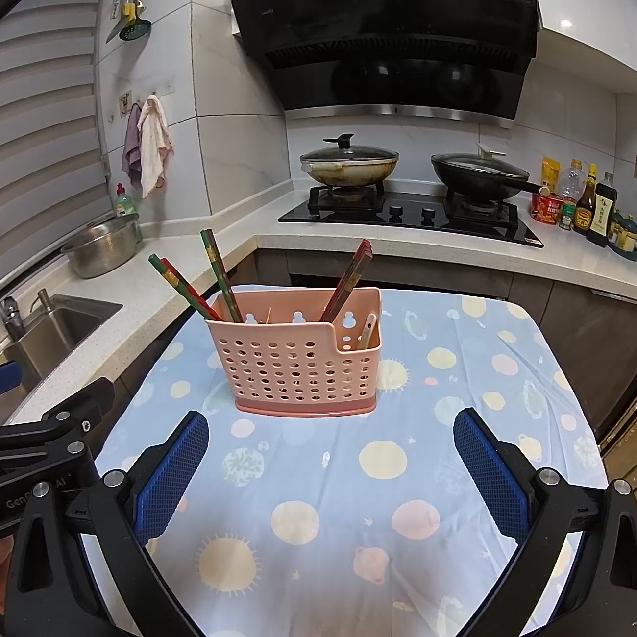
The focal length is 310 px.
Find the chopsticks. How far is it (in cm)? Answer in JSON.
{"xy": [221, 276], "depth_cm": 32.2}
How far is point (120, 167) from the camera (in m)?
0.74
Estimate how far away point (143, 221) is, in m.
0.85
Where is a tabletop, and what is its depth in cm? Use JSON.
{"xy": [378, 514], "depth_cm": 26.3}
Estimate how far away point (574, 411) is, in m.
0.33
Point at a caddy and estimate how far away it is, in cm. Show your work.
Pixel: (300, 357)
Opposite edges: (206, 321), (380, 331)
Apparent span = √((380 - 206)² + (331 - 321)²) = 174 px
True span ≈ 18.9 cm
Distance from the camera = focal length × true span / apparent span = 310 × 18.9 / 174 = 33.7 cm
